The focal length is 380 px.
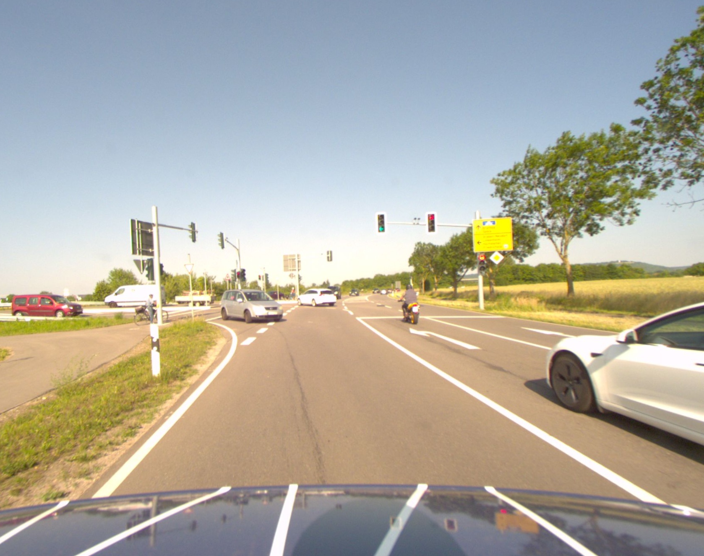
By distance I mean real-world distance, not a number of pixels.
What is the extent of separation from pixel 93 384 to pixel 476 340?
9986mm

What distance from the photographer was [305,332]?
14.5 meters

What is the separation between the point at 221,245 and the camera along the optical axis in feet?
95.1

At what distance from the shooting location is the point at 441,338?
40.5 ft

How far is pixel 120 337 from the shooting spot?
14.7m

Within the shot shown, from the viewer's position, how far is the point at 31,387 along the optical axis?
699cm

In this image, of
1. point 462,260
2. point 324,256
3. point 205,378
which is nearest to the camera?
point 205,378

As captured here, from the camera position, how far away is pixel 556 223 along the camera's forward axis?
106ft

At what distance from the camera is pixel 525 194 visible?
103 ft

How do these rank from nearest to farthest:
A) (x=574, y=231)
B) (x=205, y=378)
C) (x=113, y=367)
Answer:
1. (x=205, y=378)
2. (x=113, y=367)
3. (x=574, y=231)

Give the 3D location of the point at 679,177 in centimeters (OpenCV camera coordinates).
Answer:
(1460, -450, 2021)

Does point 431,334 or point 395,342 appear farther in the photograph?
point 431,334

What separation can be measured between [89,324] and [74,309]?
6.25m

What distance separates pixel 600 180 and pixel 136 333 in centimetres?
2970

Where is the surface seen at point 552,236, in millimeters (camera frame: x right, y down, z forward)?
(16664, -3454, 35941)

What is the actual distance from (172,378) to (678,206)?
24.5m

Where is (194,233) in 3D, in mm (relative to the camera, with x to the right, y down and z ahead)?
(-10615, -2964, 24327)

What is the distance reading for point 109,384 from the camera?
7041 mm

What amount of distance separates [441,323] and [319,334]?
20.6 feet

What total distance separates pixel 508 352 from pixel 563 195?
868 inches

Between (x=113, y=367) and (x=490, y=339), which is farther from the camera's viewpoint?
(x=490, y=339)

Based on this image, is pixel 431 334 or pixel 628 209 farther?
pixel 628 209

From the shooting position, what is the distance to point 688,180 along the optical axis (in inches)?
791
